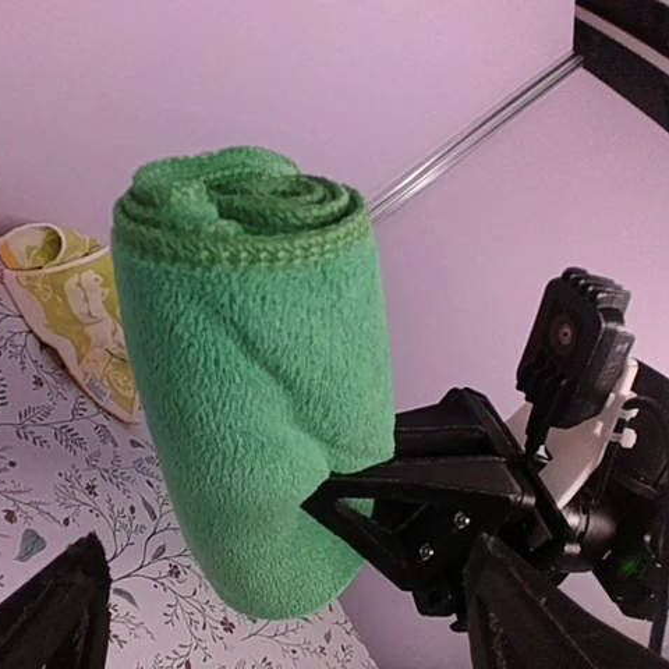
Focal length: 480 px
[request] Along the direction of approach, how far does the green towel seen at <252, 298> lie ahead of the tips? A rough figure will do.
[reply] 2 centimetres
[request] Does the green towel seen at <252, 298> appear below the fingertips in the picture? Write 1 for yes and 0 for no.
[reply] 0
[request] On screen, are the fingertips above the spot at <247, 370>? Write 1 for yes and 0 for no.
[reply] 0
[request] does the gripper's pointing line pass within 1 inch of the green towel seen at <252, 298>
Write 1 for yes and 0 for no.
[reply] 0
